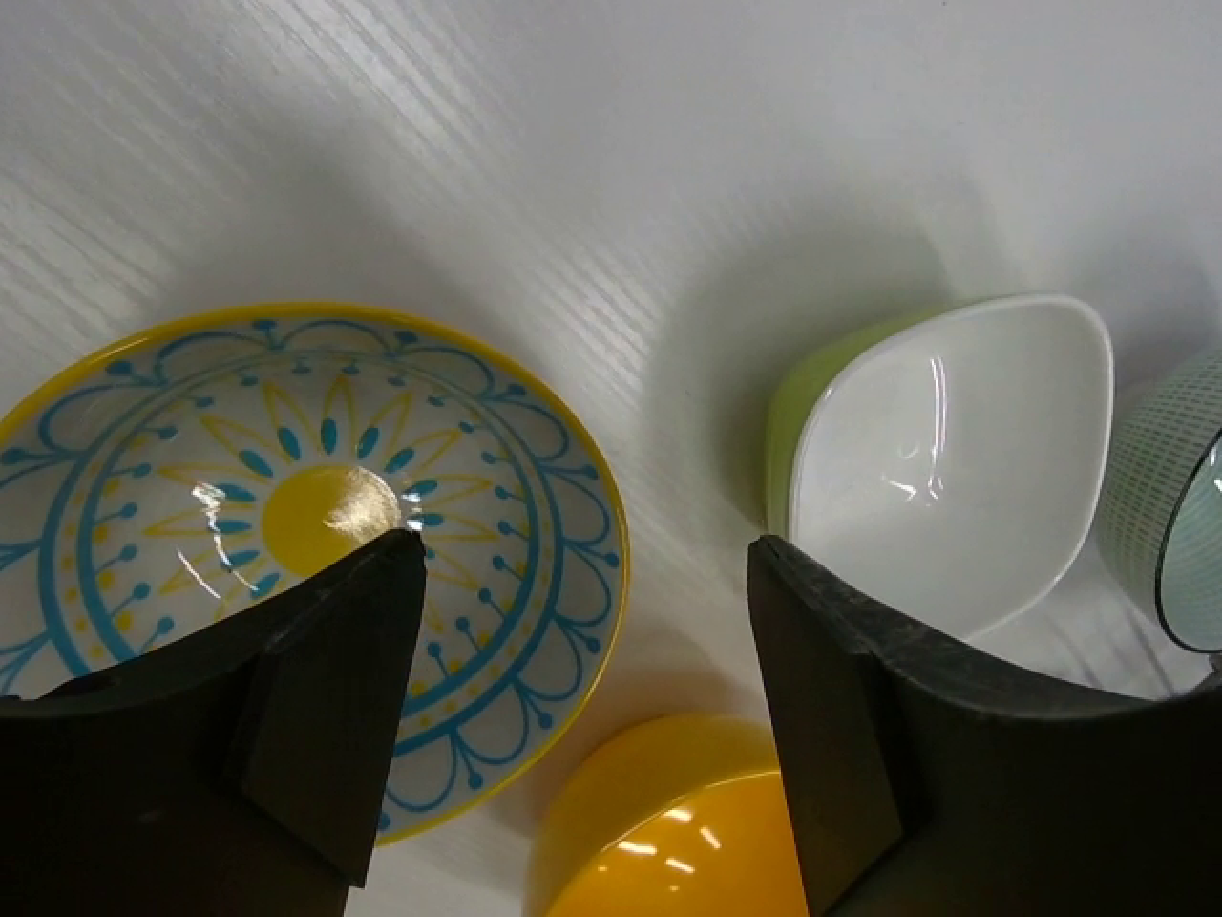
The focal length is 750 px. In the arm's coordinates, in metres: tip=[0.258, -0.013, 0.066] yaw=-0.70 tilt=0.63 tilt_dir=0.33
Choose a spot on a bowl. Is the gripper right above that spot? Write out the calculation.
Bowl: at (210, 459)
Going straight down, the gripper lands at: (568, 524)
Offset right in the image ≈ -0.072 m
Offset up in the image ≈ 0.013 m
Image right, in the arm's axes = (cos(yaw), sin(yaw)) = (cos(-0.70), sin(-0.70)) = (0.765, -0.644)
Image up, in the arm's axes = (-sin(yaw), cos(yaw)) = (0.644, 0.765)
Move = offset right × image right + offset up × image up = -0.072 × (0.765, -0.644) + 0.013 × (0.644, 0.765) = (-0.047, 0.056) m
New position = tip + move = (0.258, -0.013) + (-0.047, 0.056) = (0.211, 0.043) m
Length of the move = √((-0.047)² + 0.056²) = 0.073 m
Lined up (within 0.02 m)? 0.073 ≥ 0.02, so no
